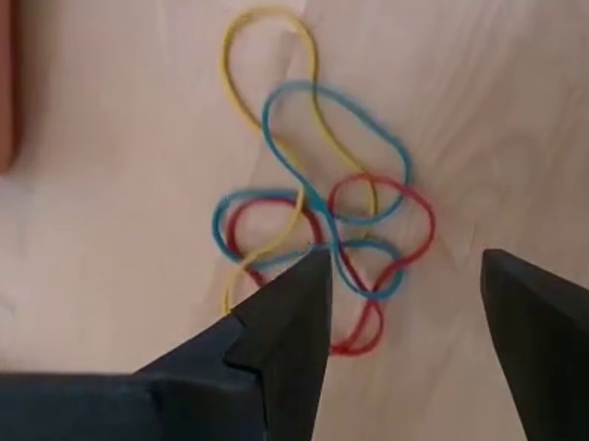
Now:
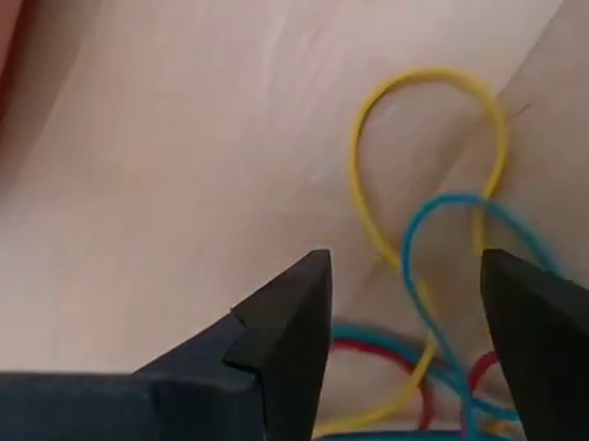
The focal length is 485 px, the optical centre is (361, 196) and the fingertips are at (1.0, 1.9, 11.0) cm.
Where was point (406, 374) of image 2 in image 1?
[293, 209]
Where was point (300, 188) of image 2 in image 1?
[204, 107]
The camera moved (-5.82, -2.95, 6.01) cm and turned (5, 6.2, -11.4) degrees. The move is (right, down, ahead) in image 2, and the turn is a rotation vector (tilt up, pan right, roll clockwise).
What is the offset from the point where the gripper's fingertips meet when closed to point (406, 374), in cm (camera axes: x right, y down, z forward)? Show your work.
Match in image 1: (293, 209)
Lens distortion: small
Corrected for the turn = (293, 209) rotated by (-5, -6.2, 11.4) degrees = (233, 233)
Disparity in x = 233 - 406 = -173 px
Pixels from centre = 233 - 361 = -128 px
Depth = (focal length · move right - pixels from centre · move ahead) / disparity = (485 · (-5.82) - (-128) · 6.01) / (-173) = (-2822.7 - (-769.28)) / (-173) = -2053.42 / (-173) = 11.9 cm
Right of the camera = (x - centre x) · depth / focal length = (406 - 361) · 11.9 / 485 = 1.1 cm
Down from the camera = (y - centre y) · depth / focal length = (374 - 196) · 11.9 / 485 = 4.4 cm
From the fingertips = (right, down, depth) - fingertips = (1.1, 4.4, 11.9) - (1.0, 1.9, 11.0) = (0.1, 2.5, 0.9) cm
If I closed now, would that point be between the fingertips? no
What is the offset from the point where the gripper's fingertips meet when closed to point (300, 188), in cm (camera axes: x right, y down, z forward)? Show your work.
Match in image 1: (204, 107)
Lens distortion: small
Corrected for the turn = (204, 107) rotated by (-5, -6.2, 11.4) degrees = (164, 112)
Disparity in x = 164 - 300 = -136 px
Pixels from centre = 164 - 361 = -197 px
Depth = (focal length · move right - pixels from centre · move ahead) / disparity = (485 · (-5.82) - (-197) · 6.01) / (-136) = (-2822.7 - (-1183.97)) / (-136) = -1638.73 / (-136) = 12.0 cm
Right of the camera = (x - centre x) · depth / focal length = (300 - 361) · 12.0 / 485 = -1.5 cm
Down from the camera = (y - centre y) · depth / focal length = (188 - 196) · 12.0 / 485 = -0.2 cm
From the fingertips = (right, down, depth) - fingertips = (-1.5, -0.2, 12.0) - (1.0, 1.9, 11.0) = (-2.5, -2.1, 1.0) cm
If I closed now, would that point be between the fingertips? no
